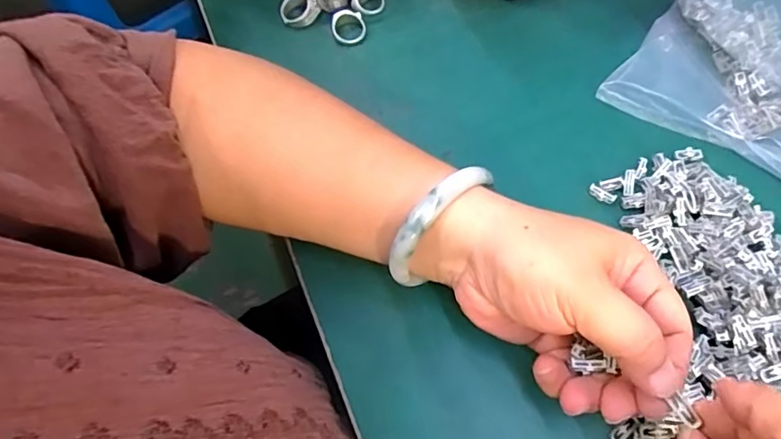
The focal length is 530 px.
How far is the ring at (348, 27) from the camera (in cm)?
38.3
